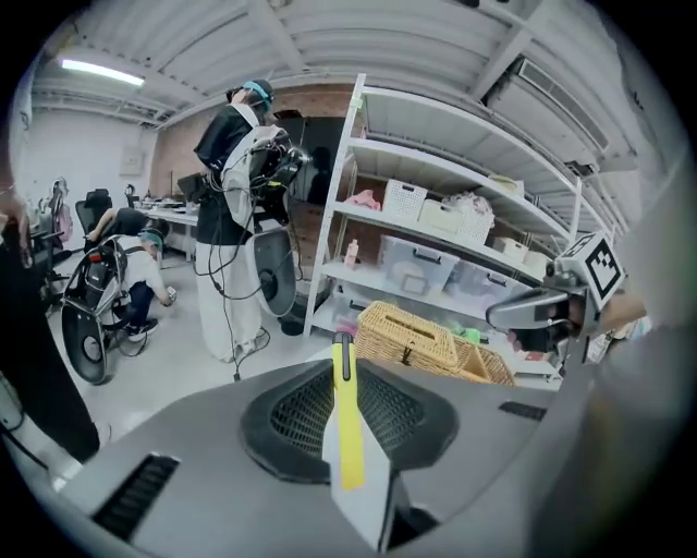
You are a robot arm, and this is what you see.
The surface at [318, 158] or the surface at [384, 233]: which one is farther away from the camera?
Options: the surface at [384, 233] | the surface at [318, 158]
the surface at [384, 233]
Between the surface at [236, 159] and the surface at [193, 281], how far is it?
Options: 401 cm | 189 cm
189 cm
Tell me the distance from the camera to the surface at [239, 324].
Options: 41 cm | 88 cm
88 cm
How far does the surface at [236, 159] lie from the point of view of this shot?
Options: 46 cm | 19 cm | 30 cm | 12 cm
46 cm
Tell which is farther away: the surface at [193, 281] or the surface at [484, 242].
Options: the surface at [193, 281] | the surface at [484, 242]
the surface at [193, 281]
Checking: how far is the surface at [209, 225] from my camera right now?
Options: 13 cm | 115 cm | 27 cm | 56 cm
56 cm
